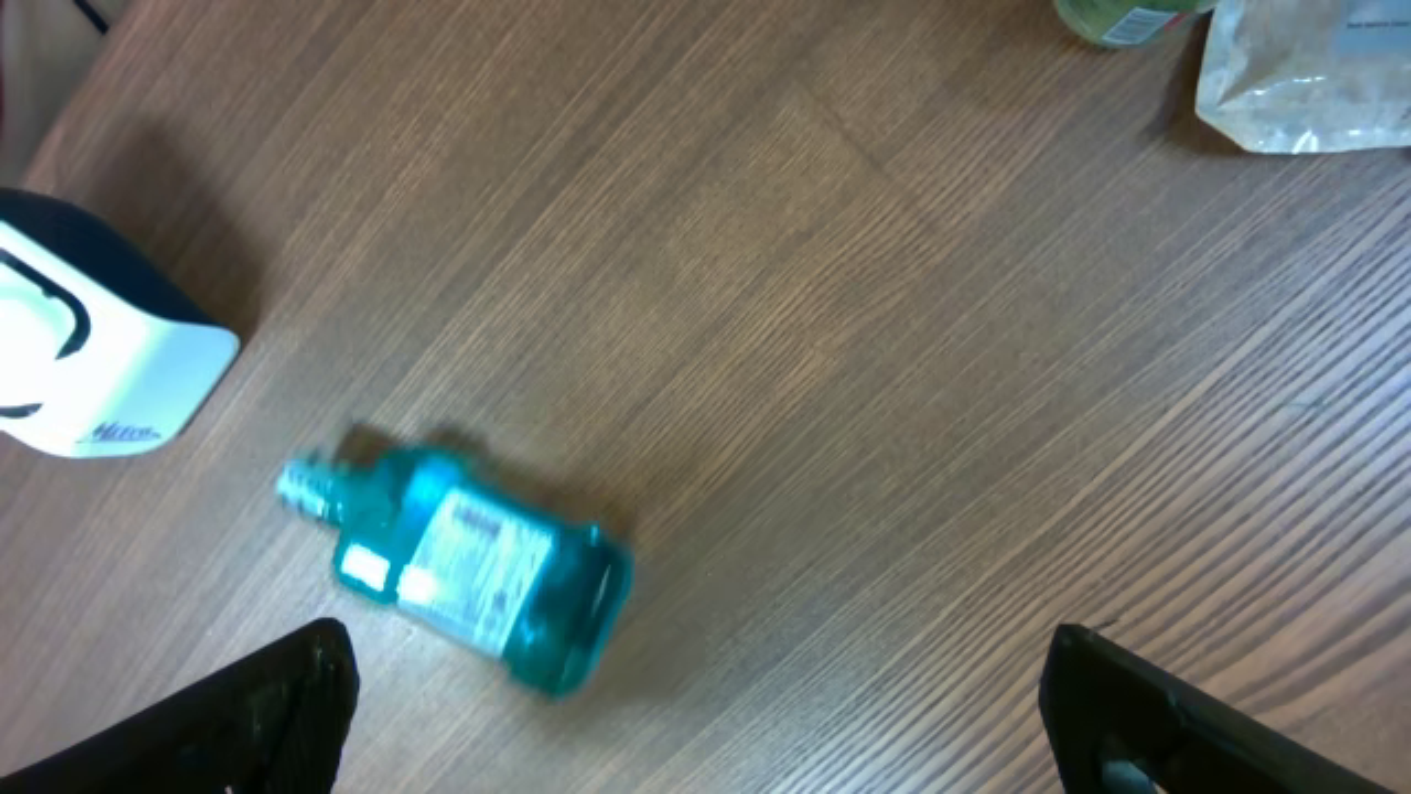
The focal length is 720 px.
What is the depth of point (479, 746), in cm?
38.2
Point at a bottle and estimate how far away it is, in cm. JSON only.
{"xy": [512, 576], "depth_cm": 32.7}
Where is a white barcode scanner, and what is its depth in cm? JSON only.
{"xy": [115, 353], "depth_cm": 31.7}
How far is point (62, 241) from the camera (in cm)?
31.9
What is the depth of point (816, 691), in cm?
35.1
